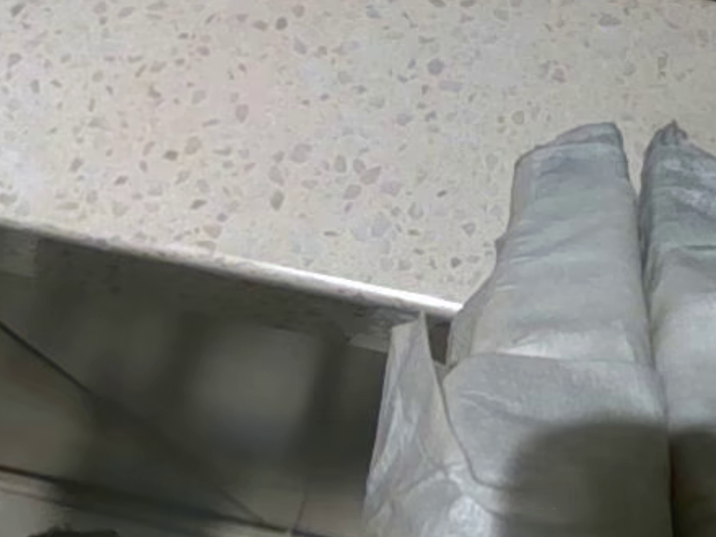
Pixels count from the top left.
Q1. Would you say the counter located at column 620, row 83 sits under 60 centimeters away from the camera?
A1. yes

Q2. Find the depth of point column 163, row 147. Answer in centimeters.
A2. approx. 26.4 centimeters

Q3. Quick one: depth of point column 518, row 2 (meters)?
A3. approx. 0.268 meters

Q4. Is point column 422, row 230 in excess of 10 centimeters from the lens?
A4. yes

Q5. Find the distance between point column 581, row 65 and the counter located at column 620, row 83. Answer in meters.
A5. approx. 0.011 meters

